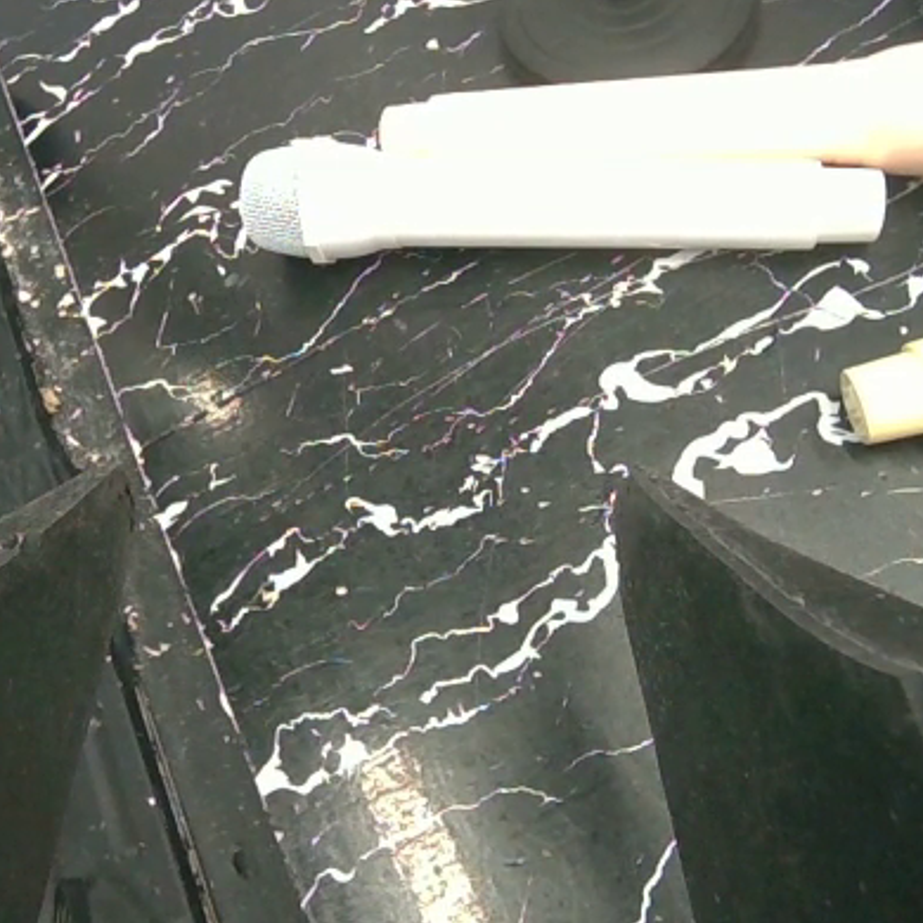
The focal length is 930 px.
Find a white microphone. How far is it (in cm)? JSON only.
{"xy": [320, 202], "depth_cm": 35.0}
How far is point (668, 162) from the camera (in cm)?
33.7
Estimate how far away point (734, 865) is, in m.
0.100
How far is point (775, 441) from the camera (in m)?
0.312
